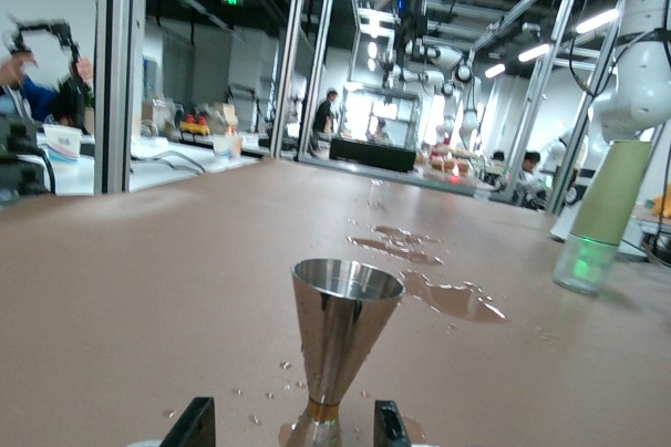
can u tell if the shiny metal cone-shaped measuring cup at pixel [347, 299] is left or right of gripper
I'd say right.
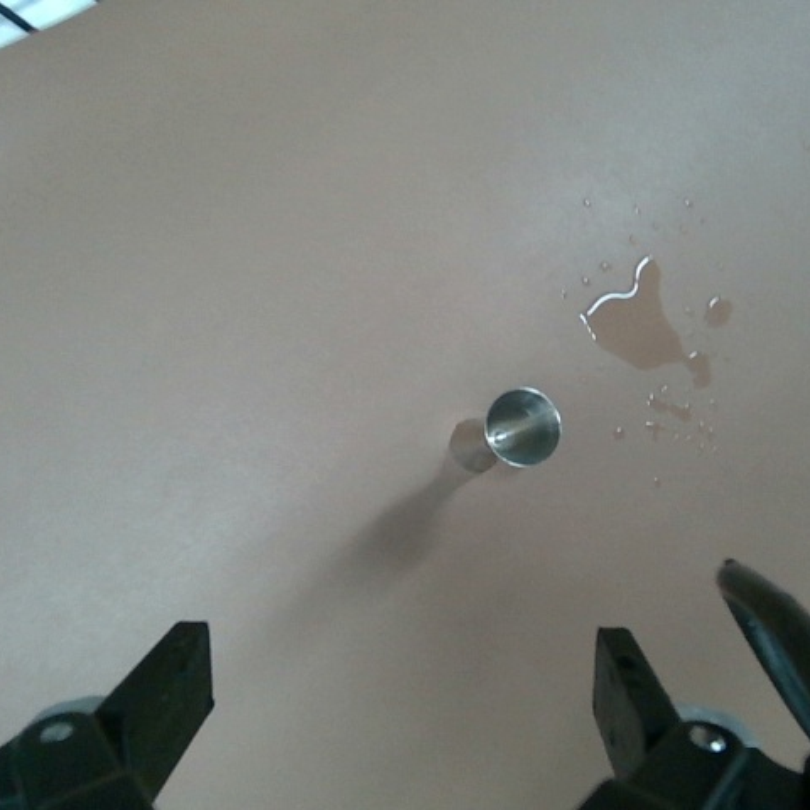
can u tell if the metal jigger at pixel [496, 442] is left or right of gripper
I'd say right.
